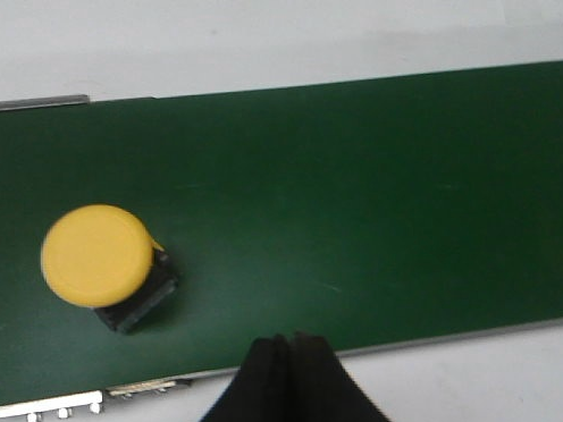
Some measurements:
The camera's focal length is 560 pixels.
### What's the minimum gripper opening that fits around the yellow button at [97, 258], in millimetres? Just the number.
43

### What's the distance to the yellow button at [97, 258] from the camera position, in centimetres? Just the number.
22.4

